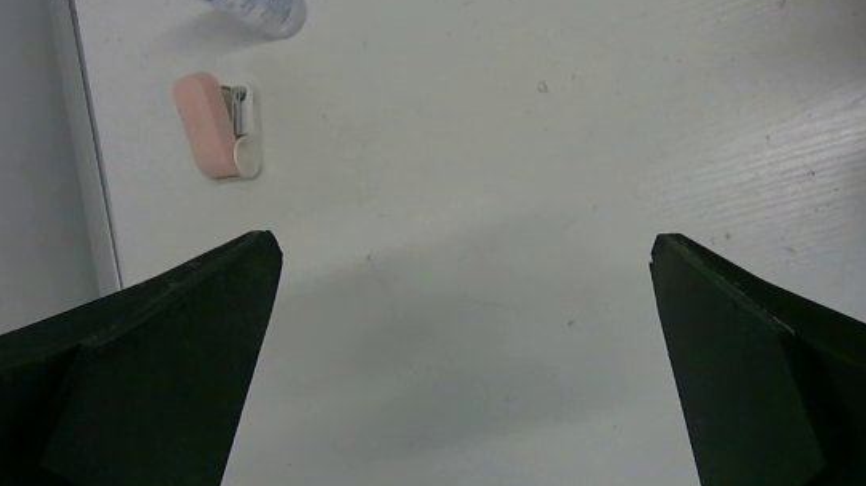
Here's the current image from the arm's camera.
Query: At what distance from the camera does the pink stapler appear?
Result: Roughly 36.2 centimetres.
Query: Operator question: is the pink stapler to the gripper's left in this view? Write 1 for yes and 0 for no.
Result: 1
